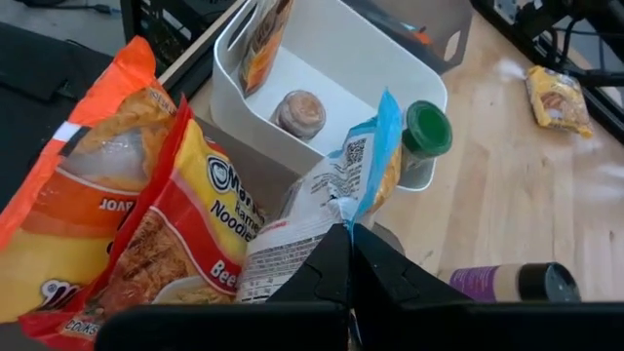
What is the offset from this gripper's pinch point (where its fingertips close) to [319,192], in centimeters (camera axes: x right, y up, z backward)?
(-0.8, 1.4, -1.3)

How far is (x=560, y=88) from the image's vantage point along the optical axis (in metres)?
0.521

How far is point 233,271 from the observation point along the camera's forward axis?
0.182 m

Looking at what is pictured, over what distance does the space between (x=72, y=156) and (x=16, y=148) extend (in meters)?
0.544

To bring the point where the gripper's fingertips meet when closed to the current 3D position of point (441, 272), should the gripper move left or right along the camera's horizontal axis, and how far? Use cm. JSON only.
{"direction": "right", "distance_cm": 12.6}

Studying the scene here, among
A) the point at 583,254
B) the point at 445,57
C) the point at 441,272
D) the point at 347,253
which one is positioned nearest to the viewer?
the point at 347,253

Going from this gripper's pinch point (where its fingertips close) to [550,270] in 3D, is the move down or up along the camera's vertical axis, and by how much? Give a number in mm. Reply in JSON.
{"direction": "down", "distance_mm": 52}

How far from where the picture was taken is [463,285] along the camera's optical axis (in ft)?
0.976

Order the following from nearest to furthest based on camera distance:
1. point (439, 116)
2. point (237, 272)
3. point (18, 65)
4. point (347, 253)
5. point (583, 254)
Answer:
point (347, 253) → point (237, 272) → point (439, 116) → point (583, 254) → point (18, 65)

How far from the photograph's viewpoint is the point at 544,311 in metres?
0.035

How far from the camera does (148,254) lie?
14.1 cm

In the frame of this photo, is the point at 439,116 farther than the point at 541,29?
No

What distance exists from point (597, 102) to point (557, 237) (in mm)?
365

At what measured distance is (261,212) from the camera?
22.7 centimetres

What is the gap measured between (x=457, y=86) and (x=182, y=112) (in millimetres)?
422

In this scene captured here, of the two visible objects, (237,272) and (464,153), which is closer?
(237,272)

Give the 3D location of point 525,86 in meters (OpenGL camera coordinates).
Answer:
(0.373, 0.164, -0.554)

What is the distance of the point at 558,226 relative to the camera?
462 millimetres

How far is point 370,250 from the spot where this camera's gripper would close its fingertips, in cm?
2.7

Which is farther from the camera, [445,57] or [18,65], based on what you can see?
[18,65]

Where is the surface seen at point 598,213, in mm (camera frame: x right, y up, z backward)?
(476, -57, -524)

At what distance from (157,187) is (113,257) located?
34mm

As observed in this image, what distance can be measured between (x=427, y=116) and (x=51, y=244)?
0.746ft

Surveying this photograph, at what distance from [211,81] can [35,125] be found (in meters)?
0.439

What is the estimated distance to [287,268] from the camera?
0.110 metres

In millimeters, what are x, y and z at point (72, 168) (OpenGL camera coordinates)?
(-90, 4, -116)

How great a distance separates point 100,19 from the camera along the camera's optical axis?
1.101m
